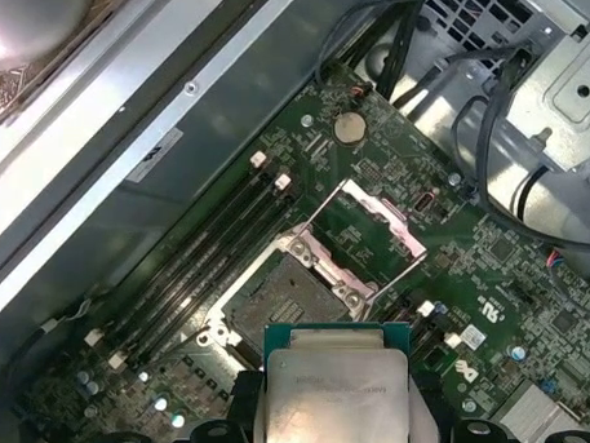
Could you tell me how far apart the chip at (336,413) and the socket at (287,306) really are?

~16.8 centimetres

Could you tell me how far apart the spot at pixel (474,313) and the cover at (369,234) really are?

~8.1 centimetres

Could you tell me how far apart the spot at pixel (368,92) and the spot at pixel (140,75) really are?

~16.1 centimetres

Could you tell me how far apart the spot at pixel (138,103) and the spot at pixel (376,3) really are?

~17.9 centimetres

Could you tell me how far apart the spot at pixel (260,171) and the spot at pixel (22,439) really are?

~21.3 centimetres

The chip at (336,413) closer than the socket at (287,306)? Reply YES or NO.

YES

